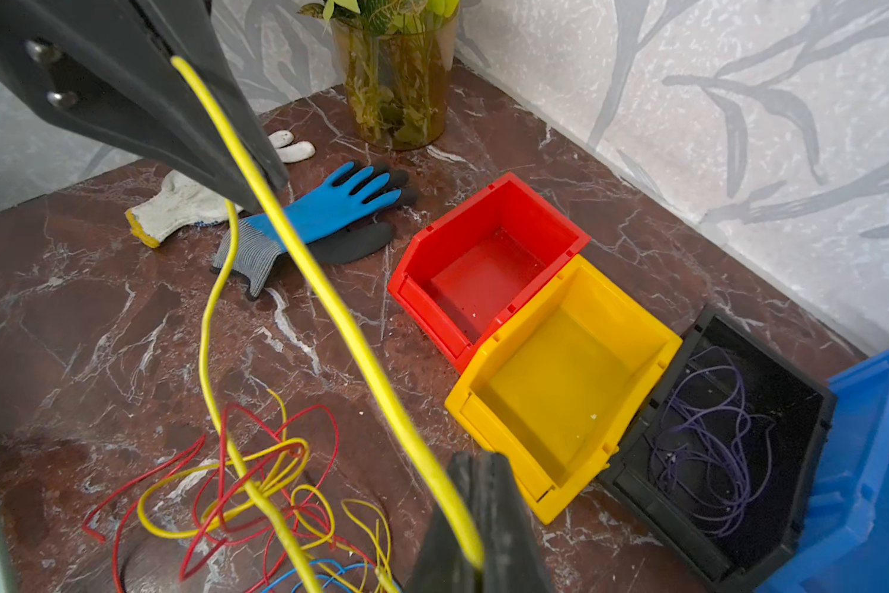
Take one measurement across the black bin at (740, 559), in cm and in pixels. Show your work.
True size ≈ 18.3 cm
Opposite edges: (668, 545), (794, 366)
Apparent size = √((794 − 668)² + (545 − 366)²) = 219 px
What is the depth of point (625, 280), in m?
0.489
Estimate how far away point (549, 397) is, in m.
0.394
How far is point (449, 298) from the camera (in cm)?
44.6
